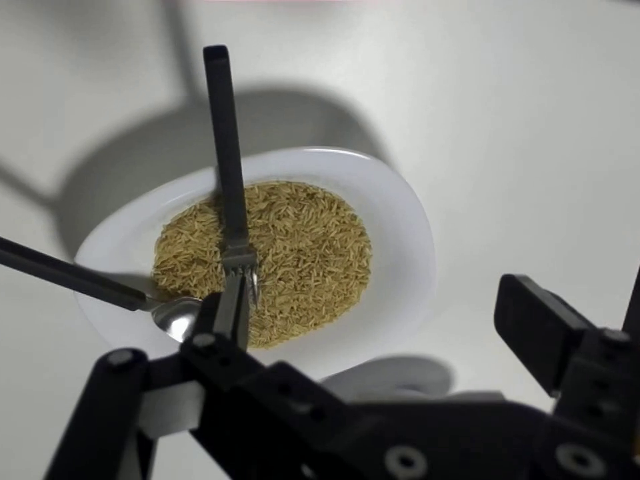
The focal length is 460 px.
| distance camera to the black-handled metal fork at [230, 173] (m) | 0.203 |
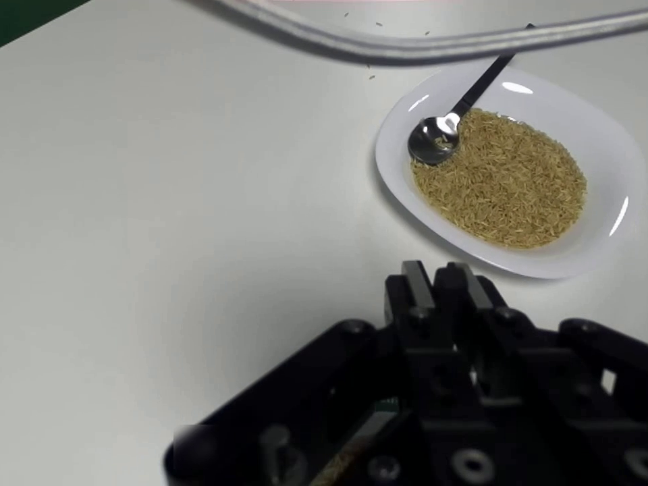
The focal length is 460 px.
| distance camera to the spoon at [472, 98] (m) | 0.423 |
